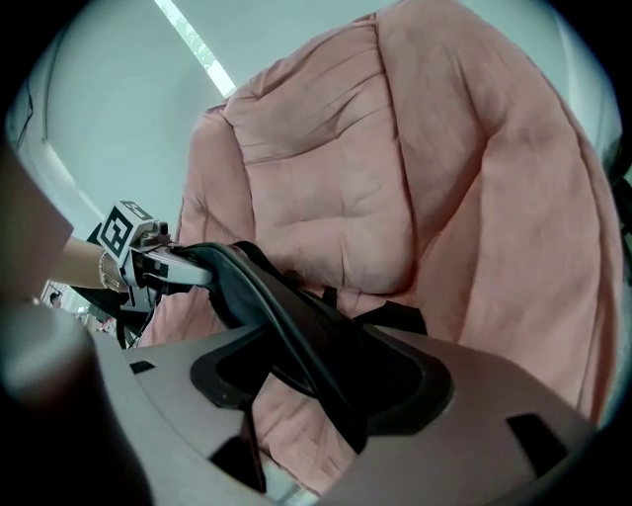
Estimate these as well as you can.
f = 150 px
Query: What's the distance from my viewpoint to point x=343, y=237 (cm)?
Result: 27.9 centimetres
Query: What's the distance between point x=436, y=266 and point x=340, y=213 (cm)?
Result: 19.0 centimetres
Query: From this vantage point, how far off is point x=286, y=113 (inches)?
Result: 8.6 inches
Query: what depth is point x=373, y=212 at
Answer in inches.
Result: 8.9 inches
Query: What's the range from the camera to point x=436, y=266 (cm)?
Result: 13.9 centimetres
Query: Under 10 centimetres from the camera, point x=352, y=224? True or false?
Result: False
